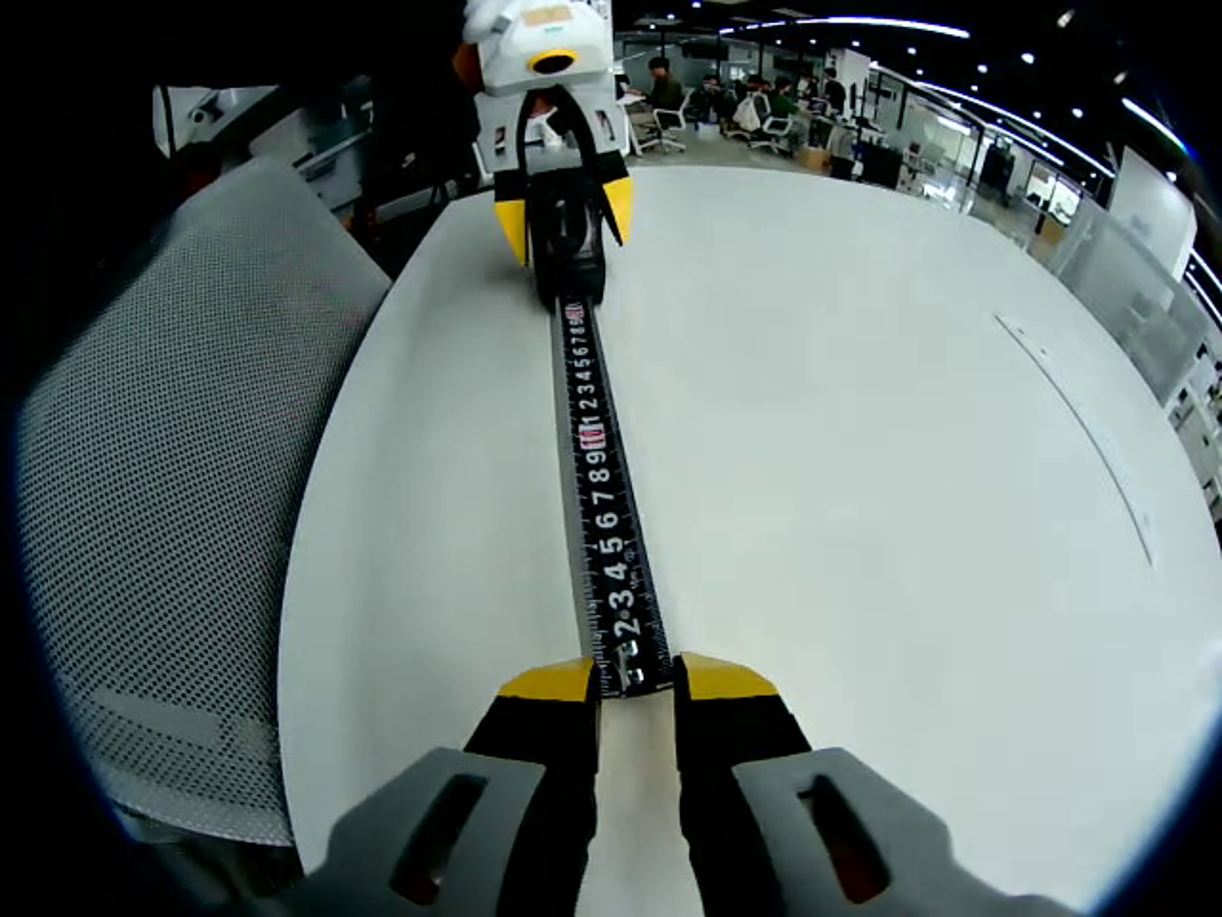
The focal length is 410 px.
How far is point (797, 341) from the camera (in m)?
0.22
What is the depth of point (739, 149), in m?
3.30
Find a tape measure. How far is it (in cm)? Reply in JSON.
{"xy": [631, 648], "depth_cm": 11.5}
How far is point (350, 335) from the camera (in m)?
0.27
